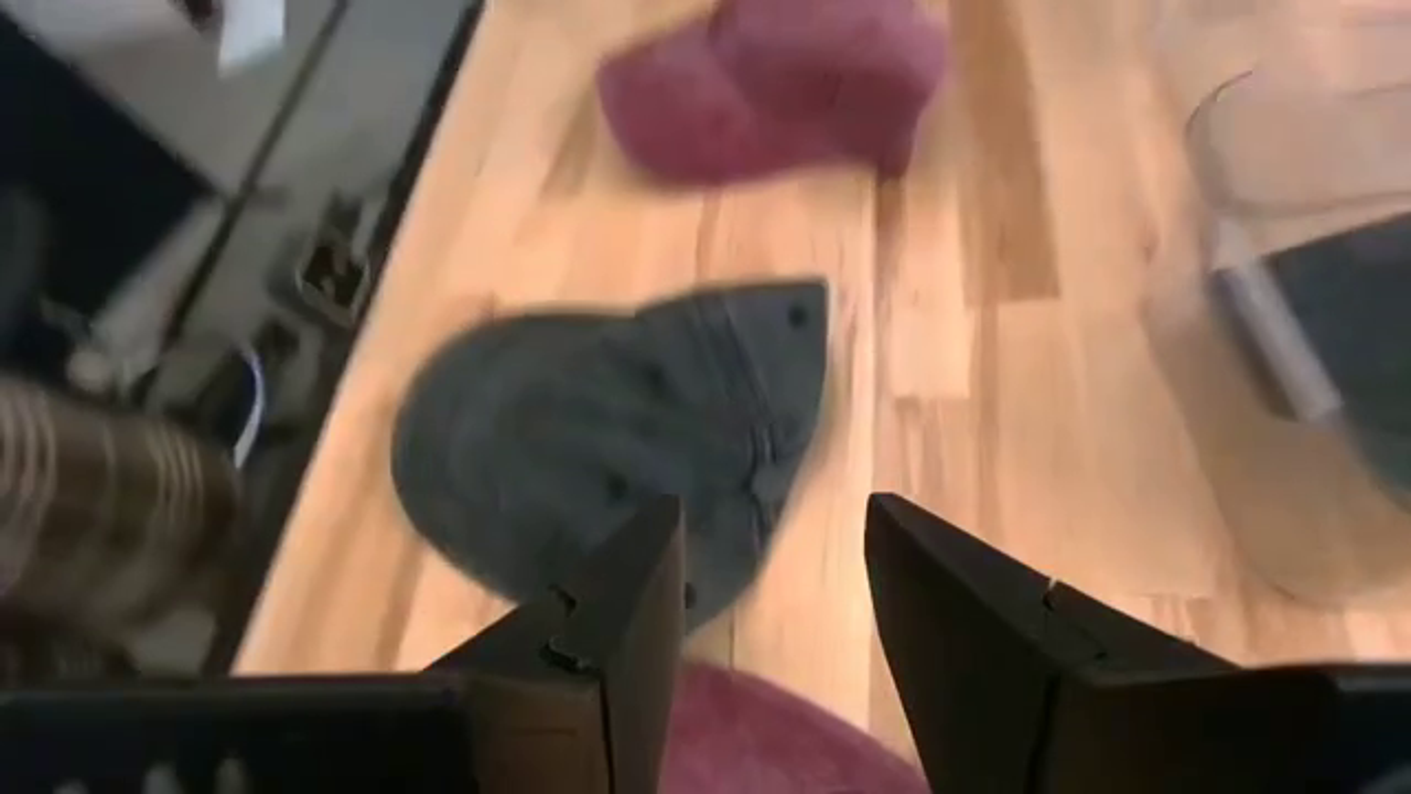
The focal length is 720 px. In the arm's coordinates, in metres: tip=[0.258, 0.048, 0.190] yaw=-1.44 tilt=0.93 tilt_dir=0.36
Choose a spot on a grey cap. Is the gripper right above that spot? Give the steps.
Grey cap: at (618, 431)
Going straight down, the gripper lands at: (892, 701)
Error right in the image: about -0.104 m
Error up in the image: about 0.109 m
Image right, in the arm's axes = (cos(yaw), sin(yaw)) = (cos(-1.44), sin(-1.44)) = (0.130, -0.991)
Image up, in the arm's axes = (-sin(yaw), cos(yaw)) = (0.991, 0.130)
Move = error right * image right + error up * image up = -0.104 * (0.130, -0.991) + 0.109 * (0.991, 0.130) = (0.094, 0.117) m
Target = tip + move = (0.258, 0.048) + (0.094, 0.117) = (0.352, 0.165) m
Distance to move = sqrt(0.094^2 + 0.117^2) = 0.150 m
Lined up (within 0.02 m)? 0.150 >= 0.02, so no
